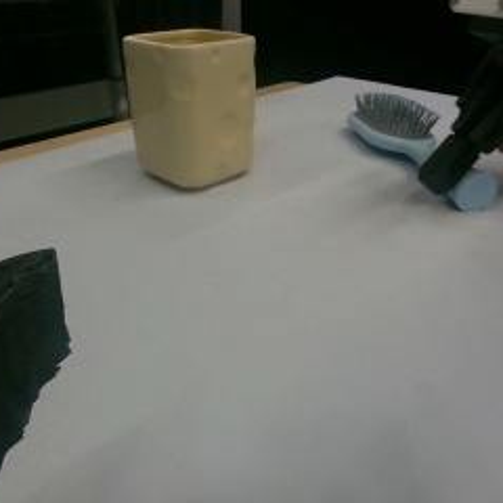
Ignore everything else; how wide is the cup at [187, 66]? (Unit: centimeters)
10.0 centimeters
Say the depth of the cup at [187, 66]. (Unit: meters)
0.319 meters
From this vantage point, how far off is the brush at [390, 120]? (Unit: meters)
0.451 meters
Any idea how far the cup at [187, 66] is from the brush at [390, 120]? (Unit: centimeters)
22.7 centimeters
